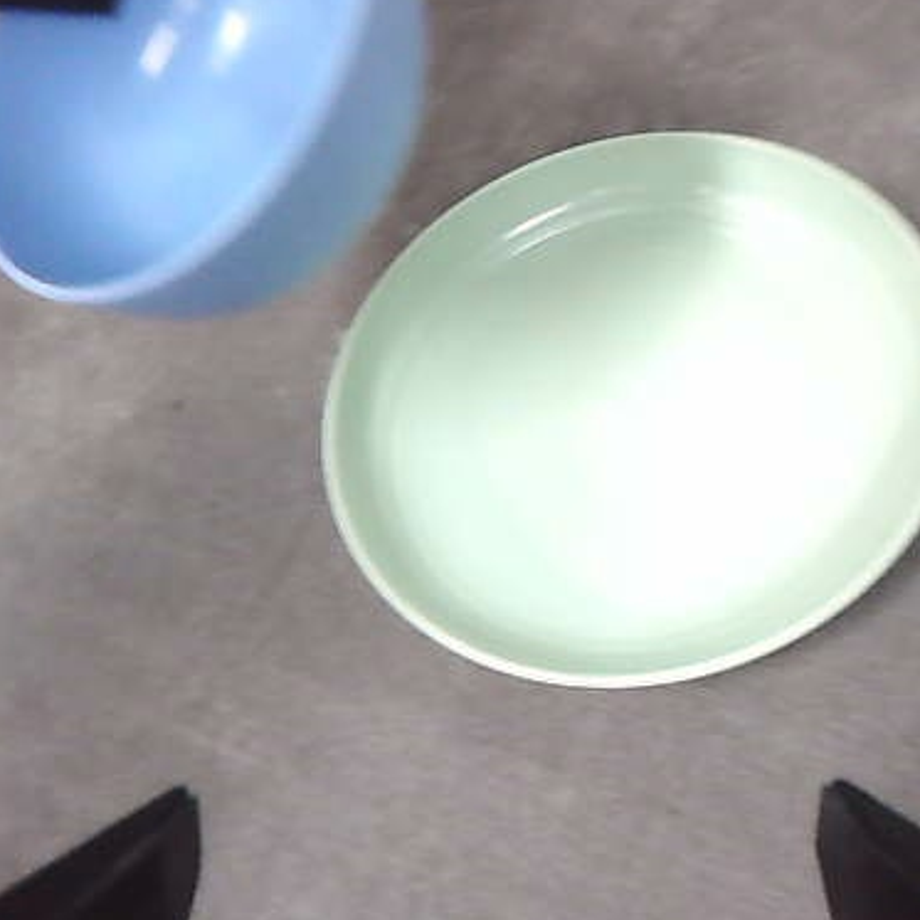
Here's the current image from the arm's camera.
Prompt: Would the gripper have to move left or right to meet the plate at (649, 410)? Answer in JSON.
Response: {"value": "right"}

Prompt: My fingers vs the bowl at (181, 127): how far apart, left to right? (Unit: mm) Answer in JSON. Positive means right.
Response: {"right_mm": -99}

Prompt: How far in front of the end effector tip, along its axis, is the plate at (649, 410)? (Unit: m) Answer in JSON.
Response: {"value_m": 0.255}

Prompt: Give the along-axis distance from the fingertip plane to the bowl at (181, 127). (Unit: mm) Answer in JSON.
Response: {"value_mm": 256}

